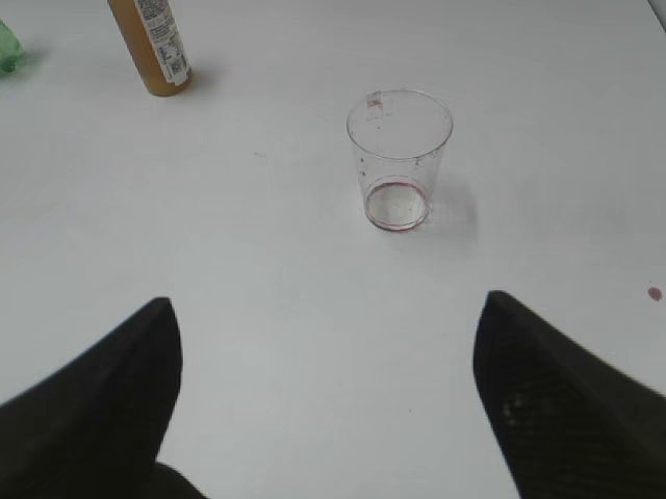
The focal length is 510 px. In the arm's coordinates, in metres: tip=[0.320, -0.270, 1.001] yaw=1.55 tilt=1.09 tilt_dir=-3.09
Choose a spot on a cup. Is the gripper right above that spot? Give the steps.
Cup: at (399, 129)
Going straight down, the gripper lands: below the image
Gap right in the image ≈ 0.039 m
Gap up in the image ≈ 0.250 m
Image right, in the arm's axes = (cos(yaw), sin(yaw)) = (cos(1.55), sin(1.55)) = (0.021, 1.000)
Image up, in the arm's axes = (-sin(yaw), cos(yaw)) = (-1.000, 0.021)
Move = gap right * image right + gap up * image up = 0.039 * (0.021, 1.000) + 0.250 * (-1.000, 0.021) = (-0.249, 0.044) m
Target = tip + move = (0.320, -0.270) + (-0.249, 0.044) = (0.071, -0.226) m
Distance to move = sqrt((-0.249)^2 + 0.044^2) = 0.253 m
Lined up (within 0.02 m)? 0.253 >= 0.02, so no
